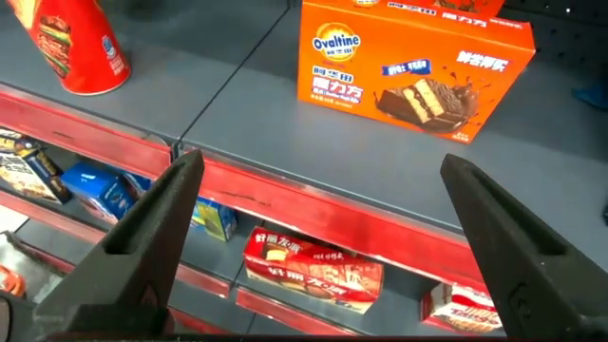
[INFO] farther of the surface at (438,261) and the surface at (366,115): the surface at (366,115)
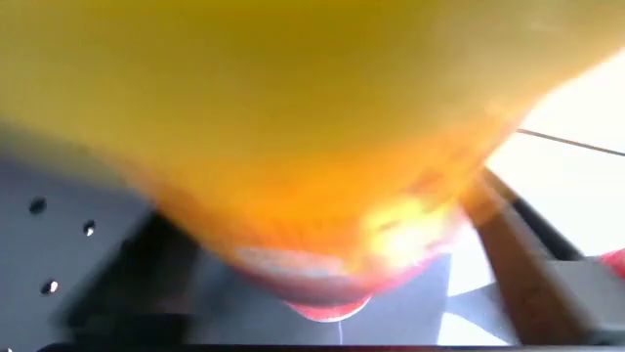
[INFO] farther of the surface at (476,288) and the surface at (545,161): the surface at (545,161)
